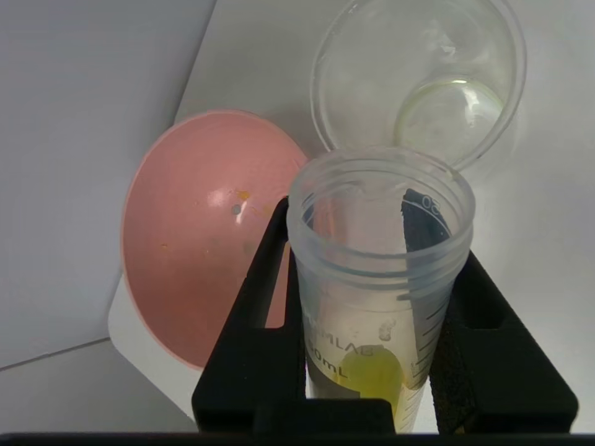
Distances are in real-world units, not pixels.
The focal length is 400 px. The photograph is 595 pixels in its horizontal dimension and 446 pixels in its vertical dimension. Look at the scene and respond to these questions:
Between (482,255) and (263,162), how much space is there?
150mm

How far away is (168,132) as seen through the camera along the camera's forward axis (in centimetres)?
24.2

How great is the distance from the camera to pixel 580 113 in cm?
20.9

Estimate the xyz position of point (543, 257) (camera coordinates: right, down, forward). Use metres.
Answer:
(0.140, 0.020, 0.218)

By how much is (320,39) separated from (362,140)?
0.08m

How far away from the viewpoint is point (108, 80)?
11.23 inches

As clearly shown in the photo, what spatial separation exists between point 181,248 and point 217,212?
35 mm

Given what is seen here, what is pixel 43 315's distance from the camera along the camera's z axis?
0.33m

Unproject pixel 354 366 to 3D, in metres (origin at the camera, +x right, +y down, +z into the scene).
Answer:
(0.013, 0.032, 0.088)

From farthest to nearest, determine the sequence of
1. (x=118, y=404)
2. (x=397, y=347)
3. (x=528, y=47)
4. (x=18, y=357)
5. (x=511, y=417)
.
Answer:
(x=118, y=404), (x=18, y=357), (x=528, y=47), (x=397, y=347), (x=511, y=417)

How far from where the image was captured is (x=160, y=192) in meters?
0.27

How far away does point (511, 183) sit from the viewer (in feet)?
0.74

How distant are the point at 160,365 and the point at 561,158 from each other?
0.34 m

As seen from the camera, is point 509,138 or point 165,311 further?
point 165,311

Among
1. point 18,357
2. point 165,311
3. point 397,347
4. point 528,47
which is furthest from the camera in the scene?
point 18,357

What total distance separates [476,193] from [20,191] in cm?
29.2

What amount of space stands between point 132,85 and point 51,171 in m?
0.08

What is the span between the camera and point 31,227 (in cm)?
28.9

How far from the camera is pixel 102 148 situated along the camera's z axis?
1.002 feet

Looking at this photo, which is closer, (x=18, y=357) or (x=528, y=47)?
(x=528, y=47)

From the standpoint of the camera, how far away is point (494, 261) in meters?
0.23

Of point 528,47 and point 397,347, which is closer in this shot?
point 397,347

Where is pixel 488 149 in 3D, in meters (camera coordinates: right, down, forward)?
(0.114, -0.044, 0.230)
